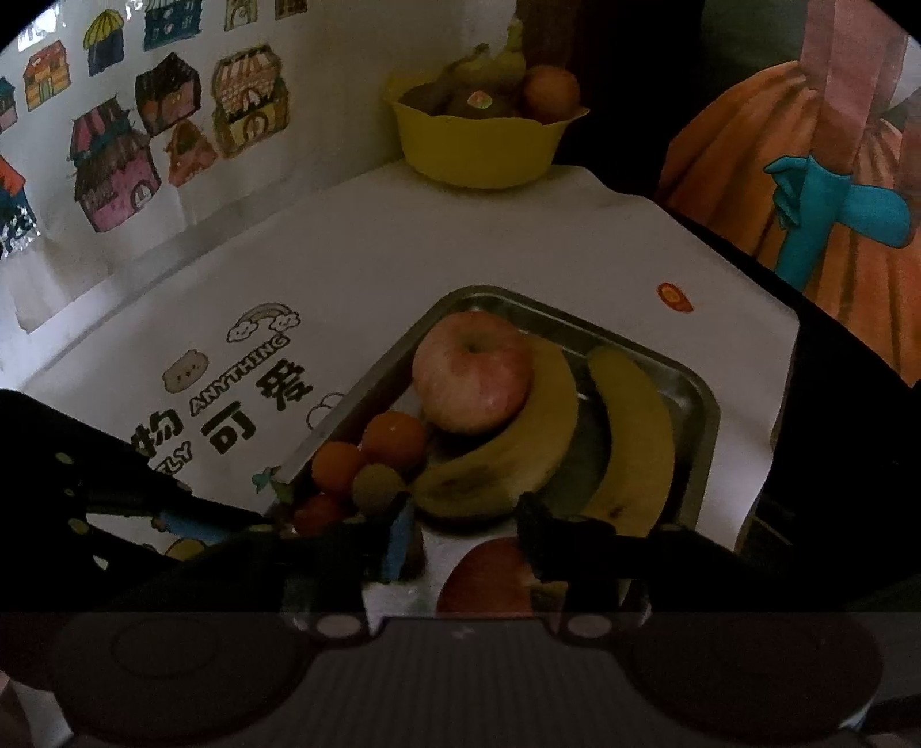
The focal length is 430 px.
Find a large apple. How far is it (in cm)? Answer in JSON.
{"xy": [472, 374], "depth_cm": 20.6}
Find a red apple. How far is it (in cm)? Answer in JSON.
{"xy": [490, 582], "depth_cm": 14.2}
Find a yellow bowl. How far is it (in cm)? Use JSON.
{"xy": [478, 144], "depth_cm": 34.1}
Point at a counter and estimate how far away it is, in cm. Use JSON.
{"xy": [461, 242], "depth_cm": 35.7}
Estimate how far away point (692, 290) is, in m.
0.345
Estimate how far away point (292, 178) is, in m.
0.376
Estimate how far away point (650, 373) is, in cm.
26.3
